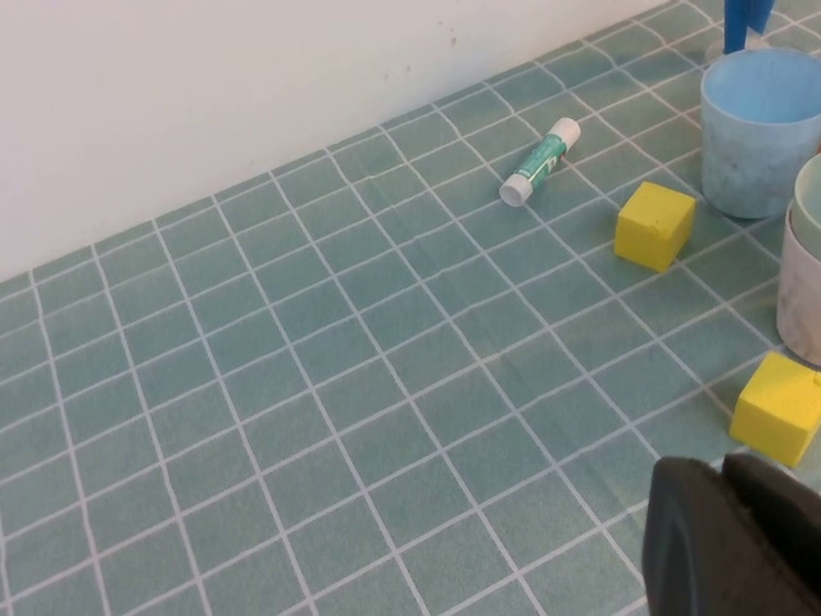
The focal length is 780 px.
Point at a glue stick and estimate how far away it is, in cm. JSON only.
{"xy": [566, 131], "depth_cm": 57.2}
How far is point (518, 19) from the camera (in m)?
0.642
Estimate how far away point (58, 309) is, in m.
0.558
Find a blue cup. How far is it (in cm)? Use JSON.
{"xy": [760, 93], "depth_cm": 50.0}
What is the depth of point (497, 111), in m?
0.630
